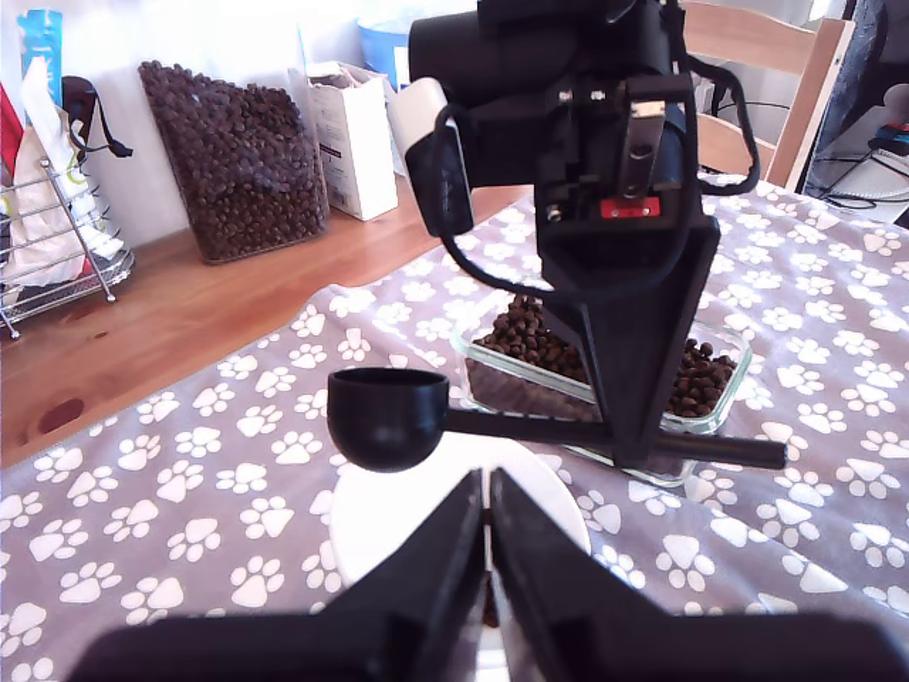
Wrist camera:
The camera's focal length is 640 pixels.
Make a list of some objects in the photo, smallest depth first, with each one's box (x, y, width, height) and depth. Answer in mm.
white plate: [330, 433, 261, 240]; 313 mm
metal wire basket: [0, 158, 136, 180]; 580 mm
bag of coffee beans: [139, 61, 189, 202]; 630 mm
wooden chair: [680, 1, 175, 189]; 791 mm

